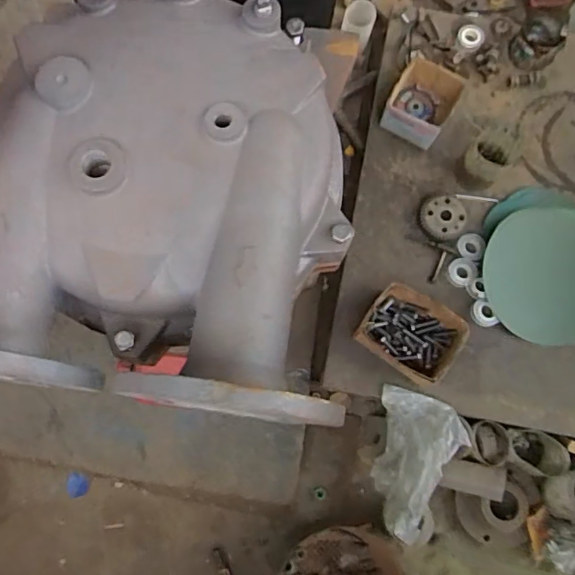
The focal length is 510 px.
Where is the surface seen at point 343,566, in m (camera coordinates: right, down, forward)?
(0.113, 0.571, 1.024)

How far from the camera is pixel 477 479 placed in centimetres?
103.5

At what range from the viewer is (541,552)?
3.471ft

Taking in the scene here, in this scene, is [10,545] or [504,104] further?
[504,104]

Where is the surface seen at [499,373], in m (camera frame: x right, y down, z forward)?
(0.415, 0.171, 1.031)

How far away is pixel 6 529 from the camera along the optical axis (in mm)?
982

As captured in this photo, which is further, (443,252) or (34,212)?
(443,252)

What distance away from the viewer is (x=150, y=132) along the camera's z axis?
0.402m

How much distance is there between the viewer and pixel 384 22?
4.061 feet

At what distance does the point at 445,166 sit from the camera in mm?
1125

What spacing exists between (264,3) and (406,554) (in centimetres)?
103.2

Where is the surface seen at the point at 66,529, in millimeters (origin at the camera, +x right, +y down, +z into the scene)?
(-462, 506, 1005)

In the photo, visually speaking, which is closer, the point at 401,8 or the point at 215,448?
the point at 215,448

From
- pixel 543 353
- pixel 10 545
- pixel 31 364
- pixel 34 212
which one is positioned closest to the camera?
pixel 31 364

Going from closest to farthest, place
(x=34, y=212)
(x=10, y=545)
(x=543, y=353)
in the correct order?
(x=34, y=212)
(x=10, y=545)
(x=543, y=353)

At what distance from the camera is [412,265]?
1078 mm

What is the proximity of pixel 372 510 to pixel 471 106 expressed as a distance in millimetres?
894

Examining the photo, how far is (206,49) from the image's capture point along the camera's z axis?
42.2 centimetres

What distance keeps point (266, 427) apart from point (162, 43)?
2.708 feet

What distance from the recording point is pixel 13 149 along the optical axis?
0.400 m

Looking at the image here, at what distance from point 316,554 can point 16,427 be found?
0.693 metres

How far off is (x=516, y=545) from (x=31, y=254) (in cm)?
113.0

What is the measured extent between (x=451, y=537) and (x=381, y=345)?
455 mm
